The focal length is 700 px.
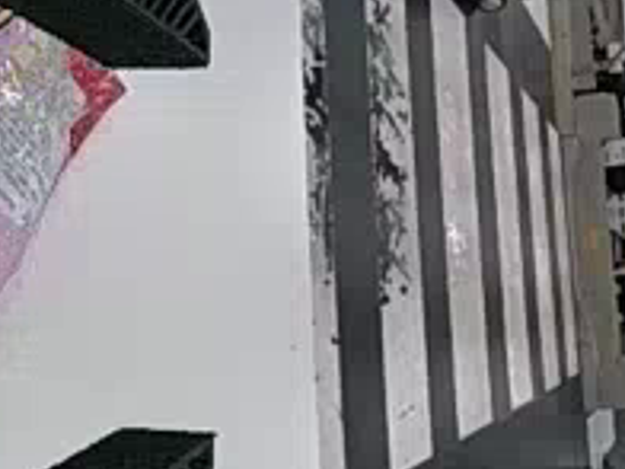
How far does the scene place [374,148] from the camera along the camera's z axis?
2583 mm

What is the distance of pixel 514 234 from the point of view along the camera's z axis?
428.7 centimetres

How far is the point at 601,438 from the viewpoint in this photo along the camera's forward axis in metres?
6.52

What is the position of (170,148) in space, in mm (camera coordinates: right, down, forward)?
(-92, -58, 504)

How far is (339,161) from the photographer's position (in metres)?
2.34

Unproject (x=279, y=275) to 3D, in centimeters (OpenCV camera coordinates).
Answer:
(-2.4, 3.5, 59.6)

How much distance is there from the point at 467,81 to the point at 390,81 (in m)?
1.09

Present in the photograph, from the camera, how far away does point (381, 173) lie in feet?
8.59

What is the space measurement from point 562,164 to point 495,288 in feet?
9.32

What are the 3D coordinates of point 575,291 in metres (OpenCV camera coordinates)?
(2.444, 0.538, 6.130)

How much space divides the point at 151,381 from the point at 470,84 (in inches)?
140.13

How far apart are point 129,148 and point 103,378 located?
0.468ft

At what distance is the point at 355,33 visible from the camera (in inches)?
100.09

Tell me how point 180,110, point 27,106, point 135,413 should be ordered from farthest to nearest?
point 180,110 > point 135,413 > point 27,106

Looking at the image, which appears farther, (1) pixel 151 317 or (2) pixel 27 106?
(1) pixel 151 317

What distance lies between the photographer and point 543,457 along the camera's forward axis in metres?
4.39

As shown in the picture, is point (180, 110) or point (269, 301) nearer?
point (180, 110)

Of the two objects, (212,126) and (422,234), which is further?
(422,234)

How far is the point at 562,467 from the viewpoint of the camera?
4.82m

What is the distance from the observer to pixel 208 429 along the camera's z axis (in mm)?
502

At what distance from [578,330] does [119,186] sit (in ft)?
20.30

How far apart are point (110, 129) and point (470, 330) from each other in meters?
3.05

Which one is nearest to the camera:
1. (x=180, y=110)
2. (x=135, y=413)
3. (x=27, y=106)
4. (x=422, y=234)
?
(x=27, y=106)
